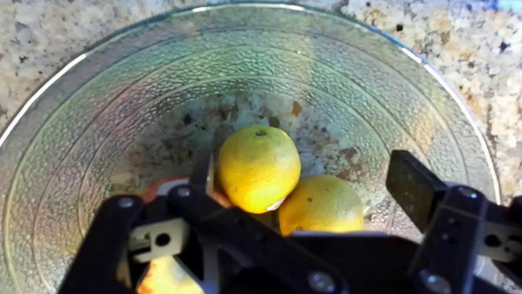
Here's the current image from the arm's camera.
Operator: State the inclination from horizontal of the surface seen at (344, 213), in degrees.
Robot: 32
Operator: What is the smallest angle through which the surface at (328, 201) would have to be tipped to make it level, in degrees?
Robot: 44
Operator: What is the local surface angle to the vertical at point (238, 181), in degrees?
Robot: 60
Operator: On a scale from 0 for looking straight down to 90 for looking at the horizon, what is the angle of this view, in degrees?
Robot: 16
